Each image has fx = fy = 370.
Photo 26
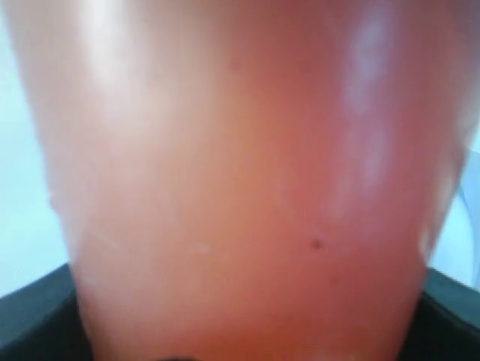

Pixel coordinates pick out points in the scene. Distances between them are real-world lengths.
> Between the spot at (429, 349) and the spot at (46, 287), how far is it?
3.2 inches
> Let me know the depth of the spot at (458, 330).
2.7 inches
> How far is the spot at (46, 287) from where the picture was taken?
3.1 inches
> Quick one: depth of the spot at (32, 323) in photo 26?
2.6 inches
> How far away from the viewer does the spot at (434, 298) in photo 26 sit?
3.0 inches
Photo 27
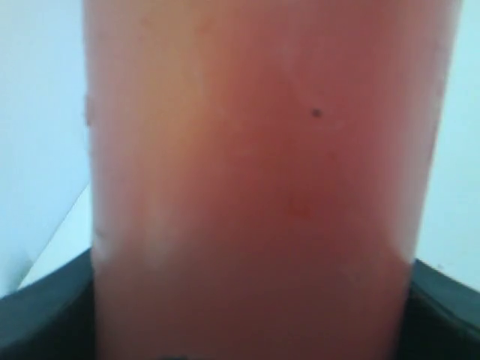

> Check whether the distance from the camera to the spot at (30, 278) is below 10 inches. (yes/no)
no
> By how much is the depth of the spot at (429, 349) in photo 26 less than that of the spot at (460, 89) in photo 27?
5.1 inches
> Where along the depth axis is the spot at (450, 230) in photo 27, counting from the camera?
7.7 inches
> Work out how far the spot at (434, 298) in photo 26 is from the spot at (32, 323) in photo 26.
3.0 inches
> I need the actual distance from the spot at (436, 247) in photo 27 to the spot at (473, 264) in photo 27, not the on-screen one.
0.7 inches
